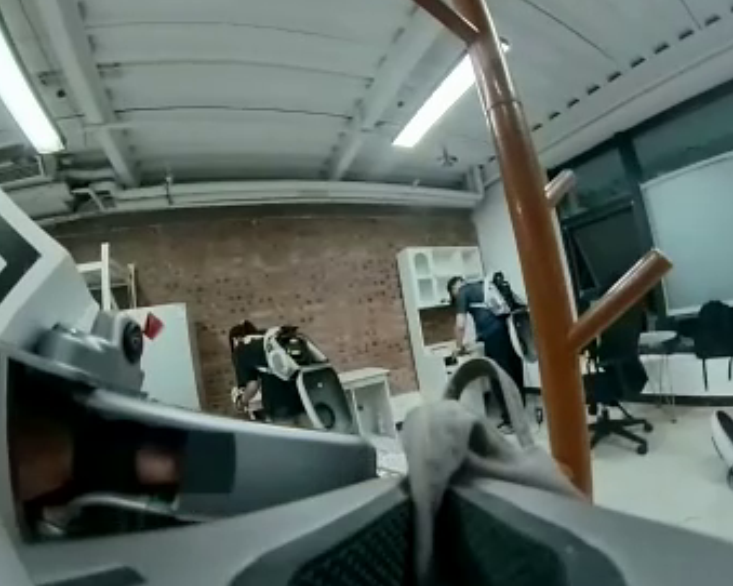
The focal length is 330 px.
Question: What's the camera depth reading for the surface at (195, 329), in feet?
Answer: 8 feet

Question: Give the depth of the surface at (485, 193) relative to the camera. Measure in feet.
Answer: 12 feet

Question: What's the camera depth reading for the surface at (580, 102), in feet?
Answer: 7 feet

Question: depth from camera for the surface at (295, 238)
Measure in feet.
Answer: 10 feet

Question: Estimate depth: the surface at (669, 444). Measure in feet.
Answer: 4 feet

